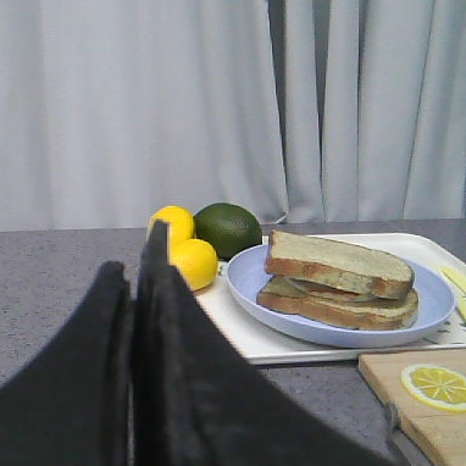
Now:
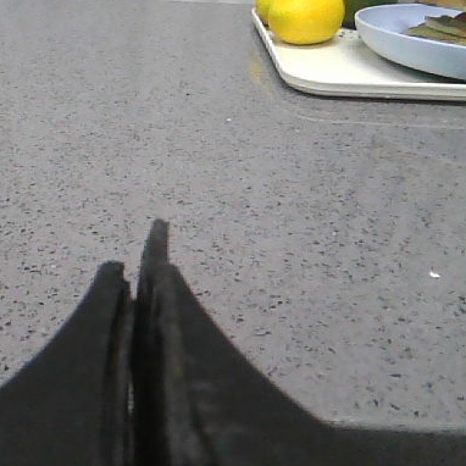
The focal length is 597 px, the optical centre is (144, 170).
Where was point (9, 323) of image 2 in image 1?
out of view
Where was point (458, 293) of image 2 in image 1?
out of view
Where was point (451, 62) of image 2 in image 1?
[299, 331]
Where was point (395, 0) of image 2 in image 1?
[260, 240]
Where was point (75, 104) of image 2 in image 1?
out of view
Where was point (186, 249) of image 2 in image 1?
out of view
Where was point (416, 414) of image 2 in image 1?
out of view
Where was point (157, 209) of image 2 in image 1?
out of view
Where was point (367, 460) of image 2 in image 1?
on the gripper
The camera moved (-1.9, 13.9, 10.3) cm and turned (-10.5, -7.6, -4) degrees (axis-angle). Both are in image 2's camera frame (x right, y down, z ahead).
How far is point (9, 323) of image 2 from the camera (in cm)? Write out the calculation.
Same point in image 1: out of view, so can't triangulate
Depth: about 21.7 cm
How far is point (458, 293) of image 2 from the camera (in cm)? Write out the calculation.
Same point in image 1: out of view, so can't triangulate
Depth: about 24.1 cm
